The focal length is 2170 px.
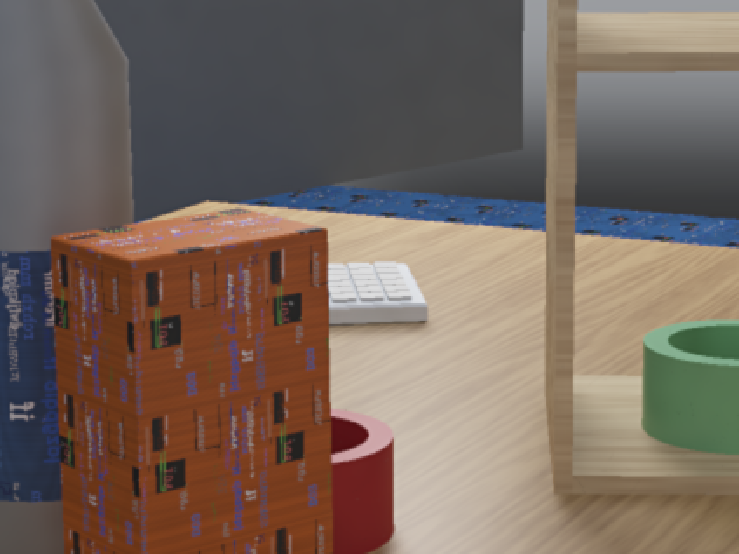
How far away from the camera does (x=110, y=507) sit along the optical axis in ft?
2.92

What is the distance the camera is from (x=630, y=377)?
4.218 feet

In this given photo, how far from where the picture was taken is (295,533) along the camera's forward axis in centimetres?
92.3

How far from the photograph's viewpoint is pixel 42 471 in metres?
0.97

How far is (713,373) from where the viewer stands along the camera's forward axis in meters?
1.13

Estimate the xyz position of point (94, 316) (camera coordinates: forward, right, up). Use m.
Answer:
(0.877, -0.111, -0.016)

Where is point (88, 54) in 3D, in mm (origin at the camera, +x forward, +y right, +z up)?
(946, -123, 97)

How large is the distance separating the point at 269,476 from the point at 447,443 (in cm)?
29.4

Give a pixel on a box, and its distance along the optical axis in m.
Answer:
(194, 431), 0.881 m

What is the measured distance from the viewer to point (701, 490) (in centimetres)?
109.9

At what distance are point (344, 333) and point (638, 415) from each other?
0.29m

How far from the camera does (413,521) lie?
106.3 cm

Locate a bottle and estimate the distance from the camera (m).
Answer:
(0, 213), 0.945 m

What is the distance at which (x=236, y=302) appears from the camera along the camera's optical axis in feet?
2.90
